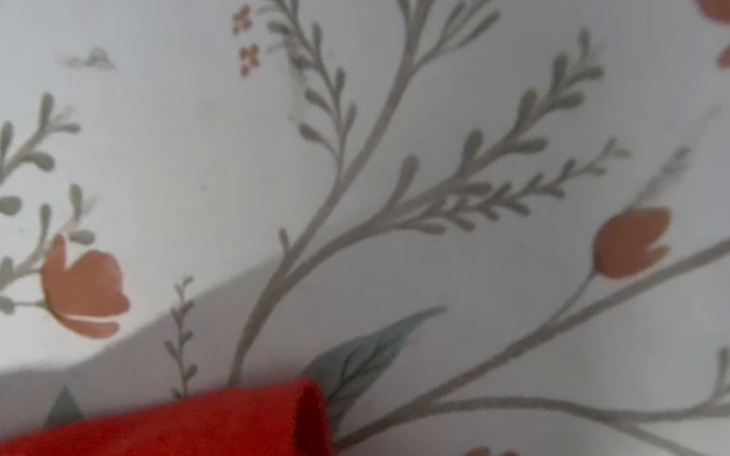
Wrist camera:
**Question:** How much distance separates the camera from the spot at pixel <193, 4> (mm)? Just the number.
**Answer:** 93

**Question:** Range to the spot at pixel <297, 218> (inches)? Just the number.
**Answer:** 3.7

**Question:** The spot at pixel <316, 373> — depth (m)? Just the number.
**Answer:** 0.096

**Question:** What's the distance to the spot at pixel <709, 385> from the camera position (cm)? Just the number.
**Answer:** 8.5

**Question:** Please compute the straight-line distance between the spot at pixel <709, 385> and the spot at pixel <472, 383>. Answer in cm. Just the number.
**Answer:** 3.3

